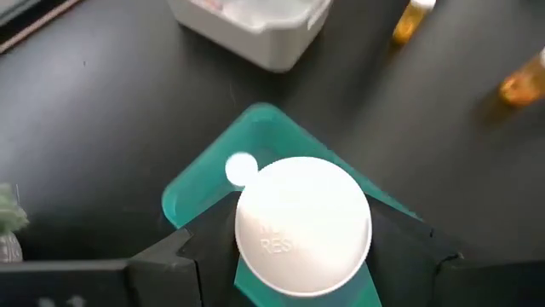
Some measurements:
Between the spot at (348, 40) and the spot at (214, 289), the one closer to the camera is the spot at (214, 289).
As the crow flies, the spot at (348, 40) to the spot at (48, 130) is 389 millimetres.
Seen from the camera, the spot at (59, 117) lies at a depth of 325 millimetres.
